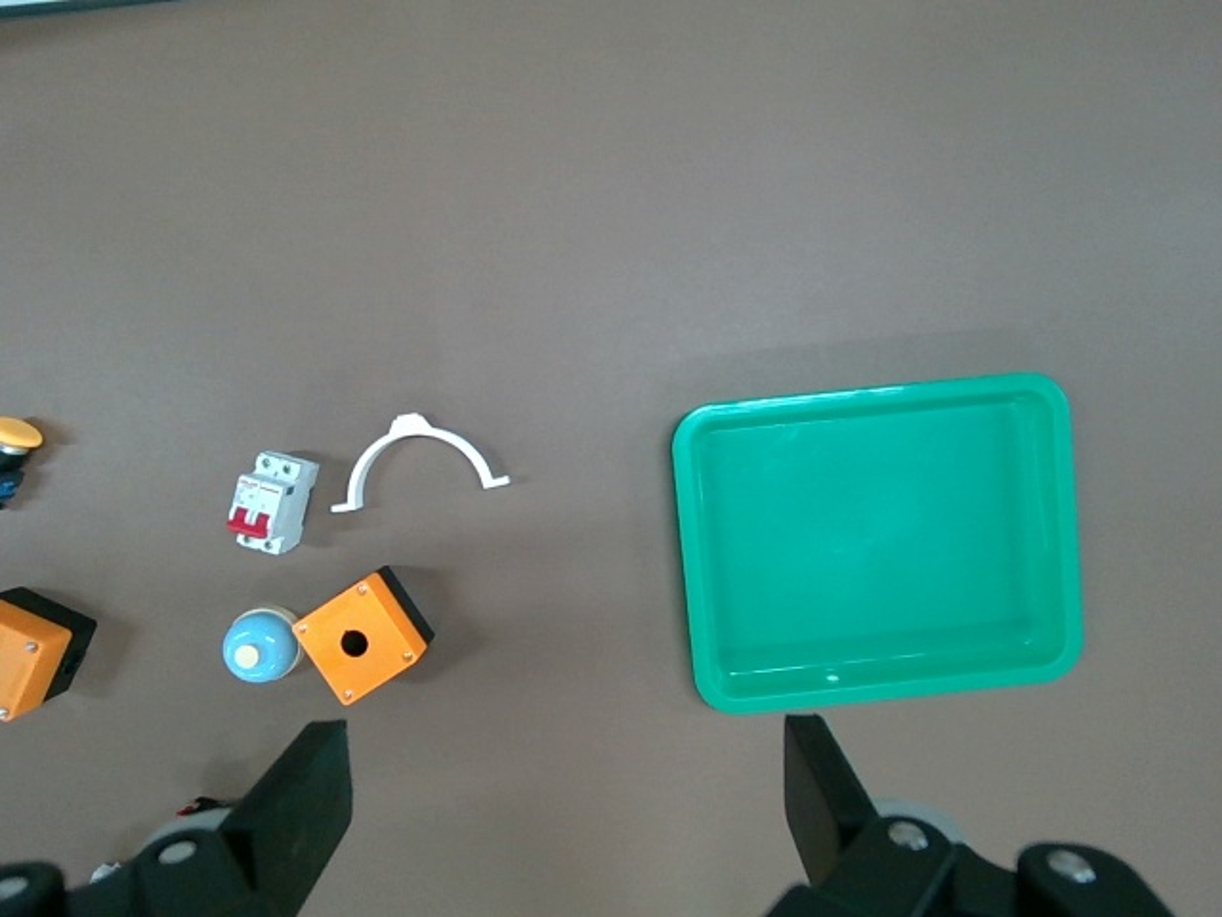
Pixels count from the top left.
Question: Does the green tray surpass 81 centimeters in width?
[A] Yes
[B] No
Answer: B

